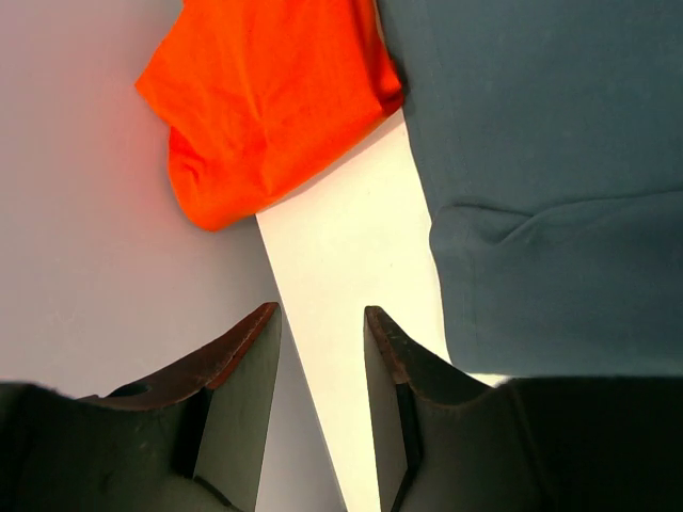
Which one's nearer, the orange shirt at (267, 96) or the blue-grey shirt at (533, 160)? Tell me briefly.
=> Closer: the blue-grey shirt
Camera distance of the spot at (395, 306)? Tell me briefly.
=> 11.4 in.
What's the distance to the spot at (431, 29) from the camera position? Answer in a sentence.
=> It's about 8.5 in away.
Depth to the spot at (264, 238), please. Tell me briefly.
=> Somewhere near 15.1 in.
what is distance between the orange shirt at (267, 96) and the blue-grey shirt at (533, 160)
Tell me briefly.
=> About 7.5 in apart.
